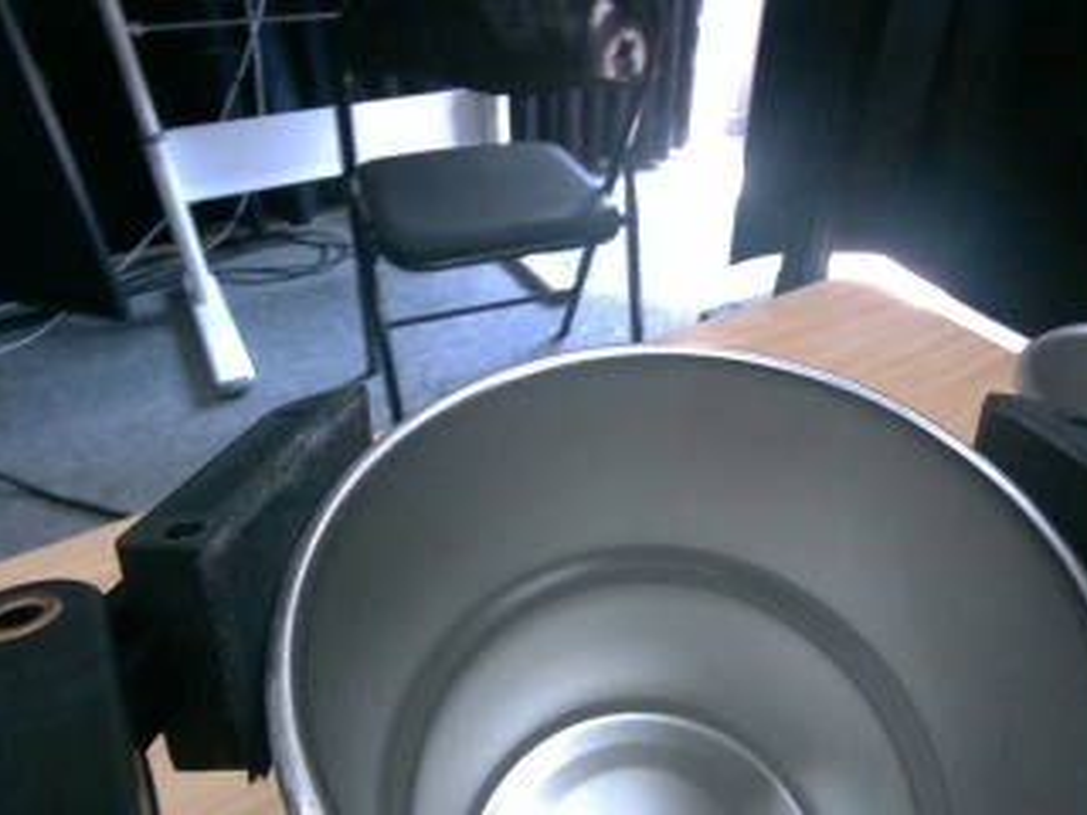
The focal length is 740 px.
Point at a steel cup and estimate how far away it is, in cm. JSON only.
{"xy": [715, 595], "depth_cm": 10.0}
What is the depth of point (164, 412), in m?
1.402
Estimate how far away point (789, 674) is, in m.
0.098
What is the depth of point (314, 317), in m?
1.676
